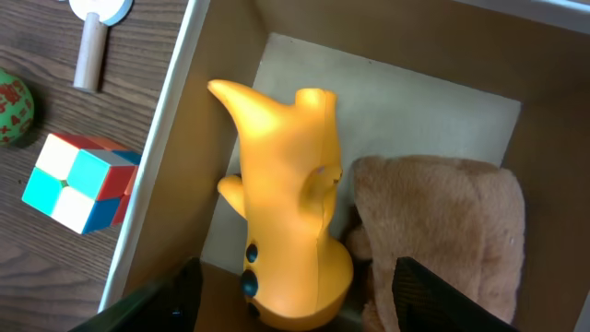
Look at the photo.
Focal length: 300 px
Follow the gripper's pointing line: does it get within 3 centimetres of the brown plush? No
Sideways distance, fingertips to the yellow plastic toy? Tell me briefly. Maybe 0.3 centimetres left.
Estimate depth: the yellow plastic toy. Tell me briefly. It's roughly 15.4 centimetres from the lens.
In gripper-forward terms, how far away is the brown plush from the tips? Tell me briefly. About 3.3 centimetres, forward only.
